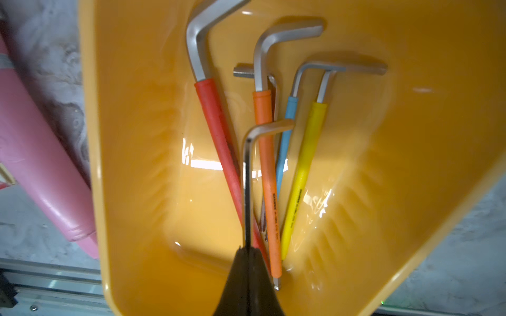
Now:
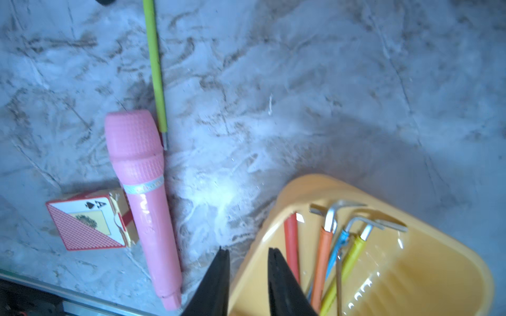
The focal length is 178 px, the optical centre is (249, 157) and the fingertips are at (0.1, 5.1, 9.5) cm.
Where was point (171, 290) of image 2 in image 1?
[83, 228]
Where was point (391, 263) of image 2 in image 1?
[370, 136]
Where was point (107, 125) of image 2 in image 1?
out of view
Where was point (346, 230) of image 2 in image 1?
[294, 92]
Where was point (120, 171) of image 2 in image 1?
out of view
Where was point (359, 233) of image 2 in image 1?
[315, 94]
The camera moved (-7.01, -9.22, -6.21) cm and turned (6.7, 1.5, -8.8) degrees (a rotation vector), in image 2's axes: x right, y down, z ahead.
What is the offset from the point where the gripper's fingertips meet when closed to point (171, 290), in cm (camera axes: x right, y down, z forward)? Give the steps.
Same point in image 1: (83, 228)
Lens distortion: small
With the camera's turn undone = (83, 228) rotated by (-6.7, -1.5, 8.8) degrees = (54, 226)
Parallax in x = 54 - 171 = -117 px
Pixels from centre = 54 - 249 = -195 px
Depth = (focal length × move right - pixels from centre × move ahead) / parallax = (178 × (-7.01) - (-195) × (-6.21)) / (-117) = (-1247.78 - 1210.95) / (-117) = -2458.73 / (-117) = 21.0 cm
Right of the camera ≈ -9.2 cm
Down from the camera ≈ 14.7 cm
From the fingertips = (right, down, depth) - fingertips = (-9.2, 14.7, 21.0) - (0.1, 5.1, 9.5) = (-9.3, 9.6, 11.5) cm
Between the fingers? no
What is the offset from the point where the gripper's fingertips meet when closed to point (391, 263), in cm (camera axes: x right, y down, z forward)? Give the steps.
Same point in image 1: (370, 136)
Lens distortion: small, but non-square pixels can throw off triangulation
Depth ≈ 19.0 cm
Right of the camera ≈ 15.2 cm
Down from the camera ≈ 10.6 cm
From the fingertips = (right, down, depth) - fingertips = (15.2, 10.6, 19.0) - (0.1, 5.1, 9.5) = (15.1, 5.5, 9.5) cm
Between the fingers? no
